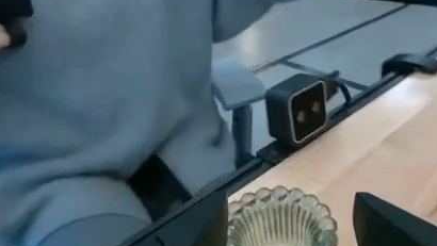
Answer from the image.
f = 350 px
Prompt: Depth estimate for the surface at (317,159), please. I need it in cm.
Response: ~27.2 centimeters

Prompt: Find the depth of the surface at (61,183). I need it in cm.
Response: ~55.3 centimeters

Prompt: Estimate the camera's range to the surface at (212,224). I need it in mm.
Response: ~83 millimeters

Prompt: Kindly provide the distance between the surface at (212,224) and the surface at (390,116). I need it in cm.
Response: ~27.5 centimeters

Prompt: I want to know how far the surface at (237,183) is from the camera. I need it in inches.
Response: ~10.5 inches

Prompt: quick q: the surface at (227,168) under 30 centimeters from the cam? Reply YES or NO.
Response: NO

